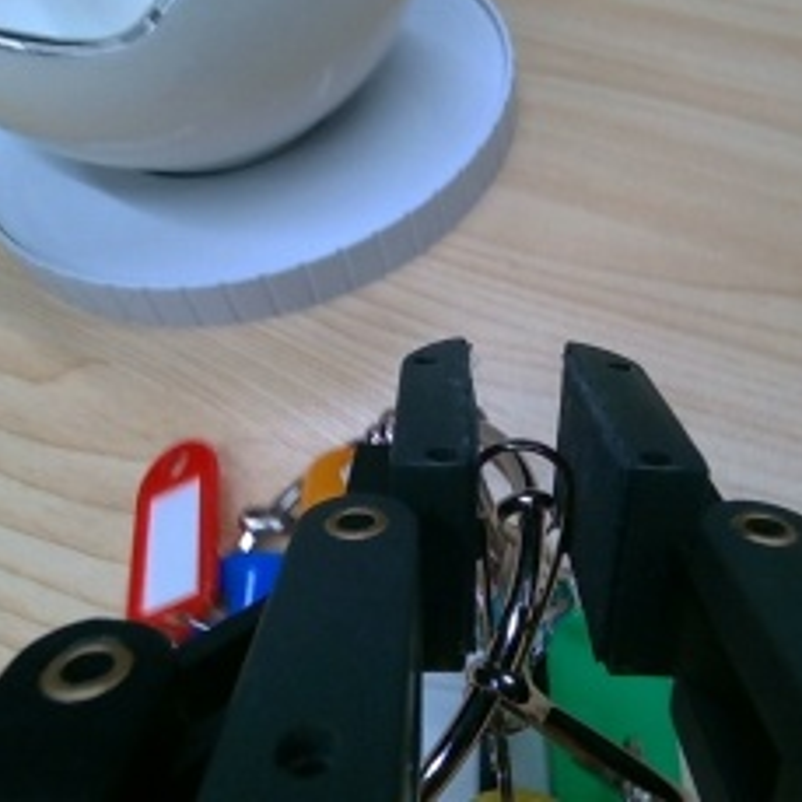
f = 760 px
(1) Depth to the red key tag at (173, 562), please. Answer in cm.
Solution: 14.9cm
